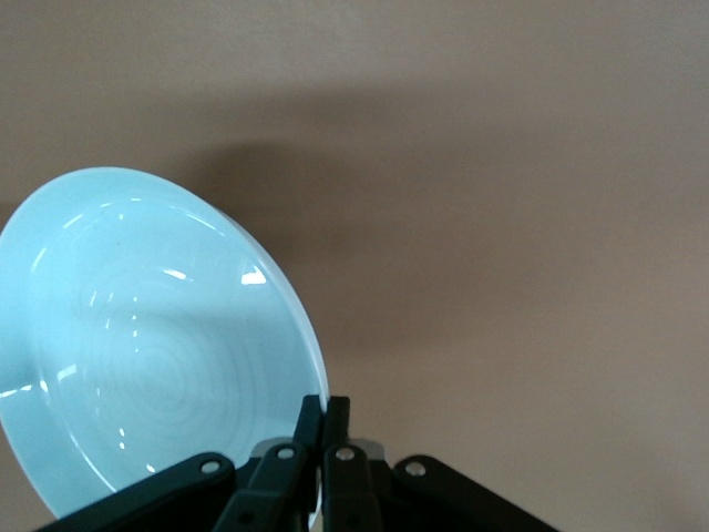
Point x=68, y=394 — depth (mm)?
195
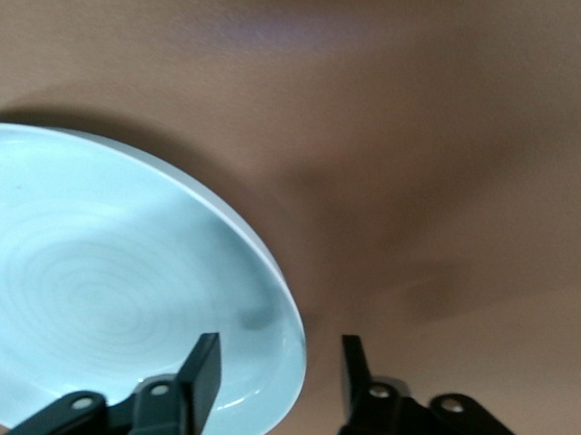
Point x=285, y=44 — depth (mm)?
119
